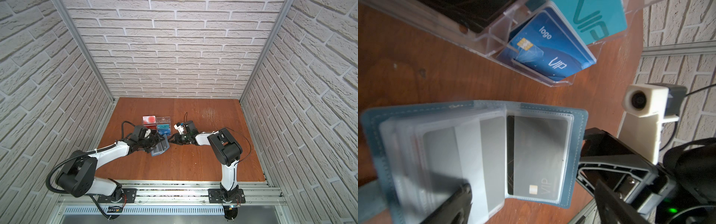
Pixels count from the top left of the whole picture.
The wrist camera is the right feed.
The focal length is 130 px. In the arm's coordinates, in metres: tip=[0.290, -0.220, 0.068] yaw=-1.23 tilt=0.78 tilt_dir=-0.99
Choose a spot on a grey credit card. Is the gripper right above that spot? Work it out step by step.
Grey credit card: pixel (540, 155)
Spot straight below the gripper: (506, 166)
Error right in the image ≈ 0.024 m
Error up in the image ≈ 0.011 m
Image right, in the arm's axes = (cos(yaw), sin(yaw)) = (cos(-1.23), sin(-1.23)) = (0.334, -0.942)
Image up, in the arm's axes = (-sin(yaw), cos(yaw)) = (0.942, 0.334)
Move = error right × image right + error up × image up = 0.024 × (0.334, -0.942) + 0.011 × (0.942, 0.334) = (0.018, -0.019) m
Target = tip + move = (0.290, -0.220) + (0.018, -0.019) = (0.308, -0.239) m
Distance to move = √(0.018² + (-0.019)²) = 0.026 m
Lined up (within 0.02 m)? 0.026 ≥ 0.02, so no
